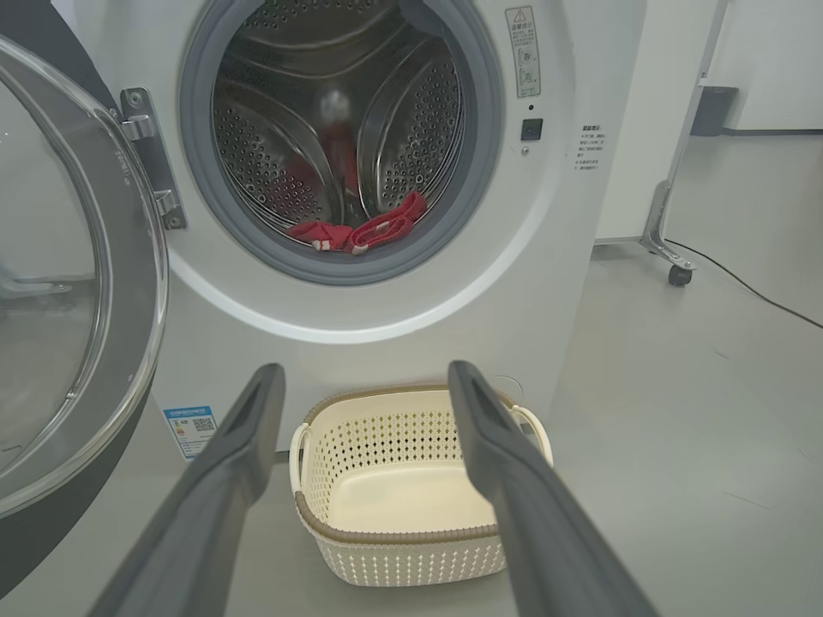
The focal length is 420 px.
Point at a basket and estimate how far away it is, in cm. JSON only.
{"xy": [399, 519], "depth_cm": 53.1}
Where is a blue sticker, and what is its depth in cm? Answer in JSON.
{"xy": [193, 425], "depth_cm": 56.4}
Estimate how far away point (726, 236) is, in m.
1.264
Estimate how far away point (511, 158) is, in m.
0.433
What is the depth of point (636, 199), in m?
1.076
